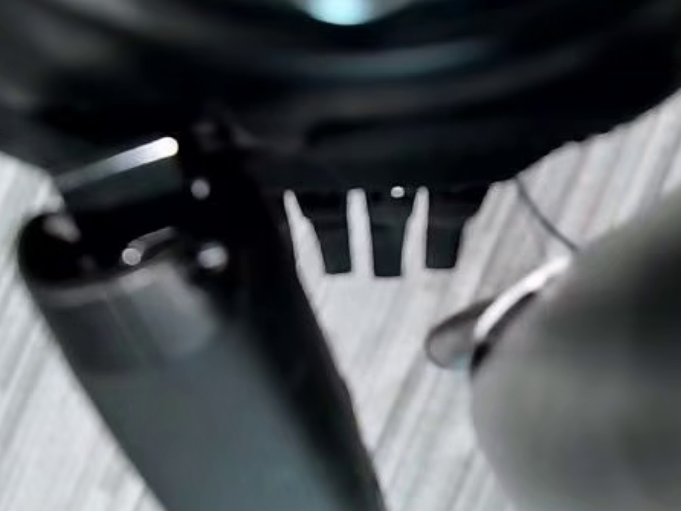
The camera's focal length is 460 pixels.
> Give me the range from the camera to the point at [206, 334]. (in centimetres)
6.4 centimetres or so.
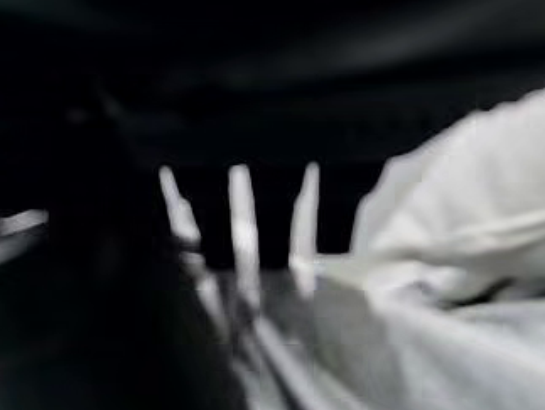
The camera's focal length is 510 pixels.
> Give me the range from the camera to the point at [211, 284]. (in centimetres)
12.2 centimetres or so.
